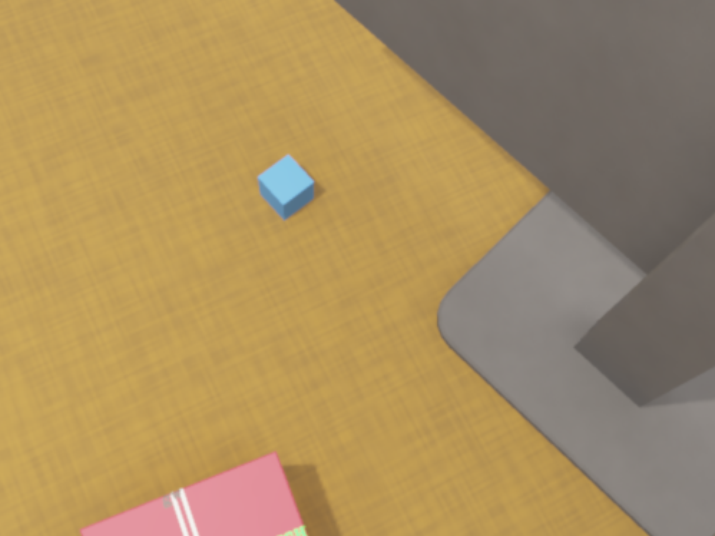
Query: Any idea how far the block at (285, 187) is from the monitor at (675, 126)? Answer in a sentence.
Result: The distance of the block at (285, 187) from the monitor at (675, 126) is about 10.2 in.
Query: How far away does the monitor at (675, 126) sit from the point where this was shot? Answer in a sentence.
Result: The distance from the camera to the monitor at (675, 126) is 14.6 in.
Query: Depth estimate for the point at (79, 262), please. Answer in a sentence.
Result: The estimated depth of the point at (79, 262) from the camera is 21.9 in.
